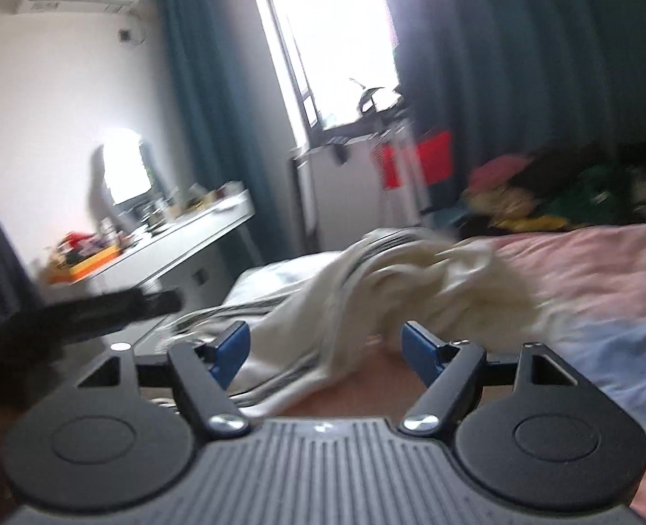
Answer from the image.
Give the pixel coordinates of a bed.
<588, 262>
